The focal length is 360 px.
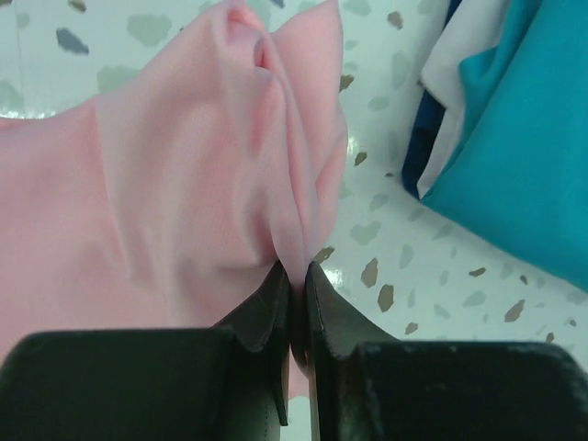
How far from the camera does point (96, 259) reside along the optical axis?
0.591 ft

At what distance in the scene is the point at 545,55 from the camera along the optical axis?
157 mm

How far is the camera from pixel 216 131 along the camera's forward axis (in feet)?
0.51

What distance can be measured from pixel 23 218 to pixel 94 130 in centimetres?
5.7

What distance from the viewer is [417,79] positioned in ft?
0.75

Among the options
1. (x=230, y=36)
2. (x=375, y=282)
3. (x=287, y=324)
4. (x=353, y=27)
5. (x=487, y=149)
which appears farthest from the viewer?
(x=375, y=282)

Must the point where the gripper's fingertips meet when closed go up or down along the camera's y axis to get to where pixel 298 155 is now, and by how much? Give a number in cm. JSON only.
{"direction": "up", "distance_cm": 4.4}

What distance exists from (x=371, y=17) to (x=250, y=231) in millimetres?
157

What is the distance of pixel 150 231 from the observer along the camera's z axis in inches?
6.77

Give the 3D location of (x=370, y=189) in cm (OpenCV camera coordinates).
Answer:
(4.5, -2.4, 23.5)

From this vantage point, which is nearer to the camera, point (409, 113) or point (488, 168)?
point (488, 168)

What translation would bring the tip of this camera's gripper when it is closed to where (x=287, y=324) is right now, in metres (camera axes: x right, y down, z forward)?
(-0.002, 0.007, -0.060)

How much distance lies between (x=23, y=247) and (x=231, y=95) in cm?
13.2

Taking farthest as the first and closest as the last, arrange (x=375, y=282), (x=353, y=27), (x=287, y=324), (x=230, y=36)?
(x=375, y=282) > (x=353, y=27) > (x=230, y=36) > (x=287, y=324)

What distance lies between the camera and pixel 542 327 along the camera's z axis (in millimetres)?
298

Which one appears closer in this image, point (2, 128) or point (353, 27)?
point (2, 128)

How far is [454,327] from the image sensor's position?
0.902ft

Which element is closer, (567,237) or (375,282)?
(567,237)

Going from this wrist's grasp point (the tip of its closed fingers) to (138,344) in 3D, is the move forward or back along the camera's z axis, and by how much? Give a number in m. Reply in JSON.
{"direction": "back", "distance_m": 0.116}

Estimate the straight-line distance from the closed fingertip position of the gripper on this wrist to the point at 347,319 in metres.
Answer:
0.07

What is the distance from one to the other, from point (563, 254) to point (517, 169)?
0.06 metres

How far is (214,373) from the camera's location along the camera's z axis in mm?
33

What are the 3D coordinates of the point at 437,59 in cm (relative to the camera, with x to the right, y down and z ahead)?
(7.8, -9.5, 20.4)

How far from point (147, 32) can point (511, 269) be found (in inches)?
11.49

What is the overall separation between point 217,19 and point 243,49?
16 mm

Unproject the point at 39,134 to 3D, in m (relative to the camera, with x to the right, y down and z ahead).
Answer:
(-0.123, -0.043, 0.168)

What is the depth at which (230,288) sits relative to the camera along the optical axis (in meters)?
0.16
